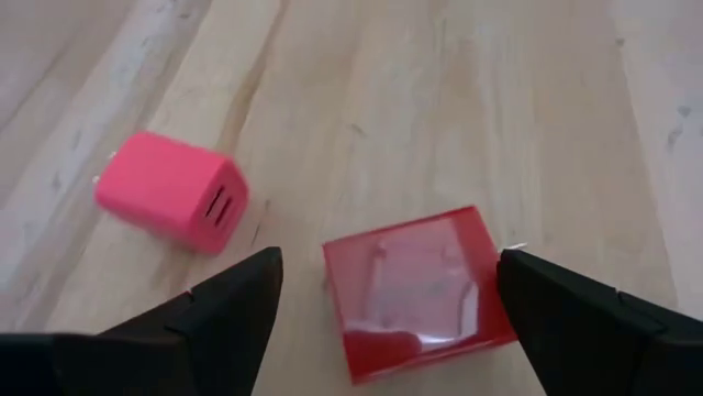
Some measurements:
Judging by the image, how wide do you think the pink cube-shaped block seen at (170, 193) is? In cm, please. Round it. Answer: About 3cm across.
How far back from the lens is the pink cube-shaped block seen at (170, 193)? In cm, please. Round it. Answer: 12cm, roughly.
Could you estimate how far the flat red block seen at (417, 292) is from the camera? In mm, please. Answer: I'd estimate 106mm.
